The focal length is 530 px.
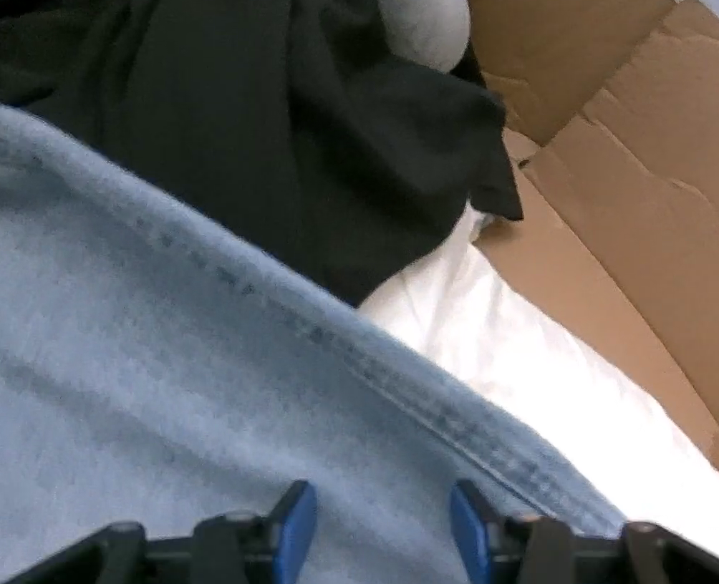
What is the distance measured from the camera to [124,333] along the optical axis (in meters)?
0.140

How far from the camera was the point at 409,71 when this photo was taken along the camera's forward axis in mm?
183

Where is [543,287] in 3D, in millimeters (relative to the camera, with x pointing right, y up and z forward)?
(123, 5, 343)

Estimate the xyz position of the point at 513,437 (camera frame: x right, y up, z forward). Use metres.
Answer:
(0.038, -0.036, 0.125)

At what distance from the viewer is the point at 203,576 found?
72 mm

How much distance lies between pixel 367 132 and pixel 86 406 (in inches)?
4.65

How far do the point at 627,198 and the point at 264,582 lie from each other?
0.459 meters

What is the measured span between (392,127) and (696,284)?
38.6 centimetres

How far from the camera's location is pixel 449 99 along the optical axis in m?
0.185

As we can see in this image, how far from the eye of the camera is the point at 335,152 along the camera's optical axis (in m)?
0.167

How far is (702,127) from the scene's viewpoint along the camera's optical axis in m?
0.377

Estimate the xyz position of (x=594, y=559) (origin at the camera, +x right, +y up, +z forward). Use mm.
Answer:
(43, -49, 82)

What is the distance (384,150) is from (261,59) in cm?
4.9

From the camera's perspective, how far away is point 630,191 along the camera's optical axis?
0.434 meters

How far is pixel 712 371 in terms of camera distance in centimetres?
41.4

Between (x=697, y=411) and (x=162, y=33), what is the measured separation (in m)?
0.434

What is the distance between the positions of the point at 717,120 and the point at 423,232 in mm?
360

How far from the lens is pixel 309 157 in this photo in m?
0.167
